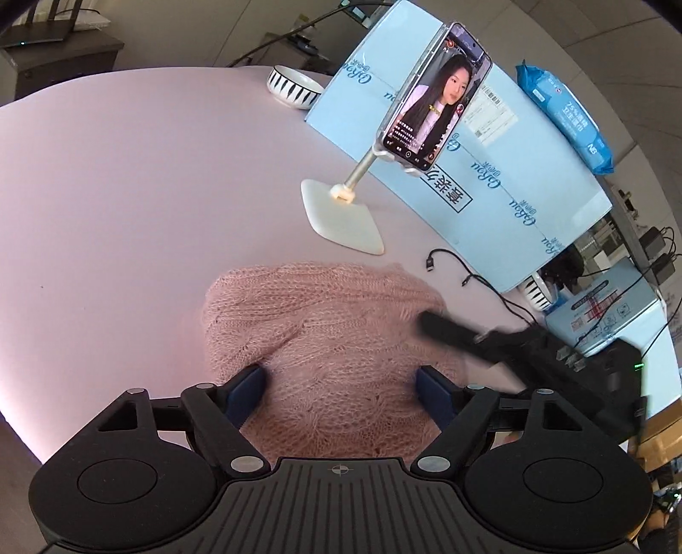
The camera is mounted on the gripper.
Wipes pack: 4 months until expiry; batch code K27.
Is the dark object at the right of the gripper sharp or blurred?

Blurred by motion

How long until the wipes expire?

4 months

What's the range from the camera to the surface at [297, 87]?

around 43.1 cm

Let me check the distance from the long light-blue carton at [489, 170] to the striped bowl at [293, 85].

around 33.6 cm

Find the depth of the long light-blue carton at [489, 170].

around 41.4 cm

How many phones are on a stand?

There is one phone on a stand.

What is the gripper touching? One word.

Fabric

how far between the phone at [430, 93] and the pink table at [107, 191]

around 28.5 cm

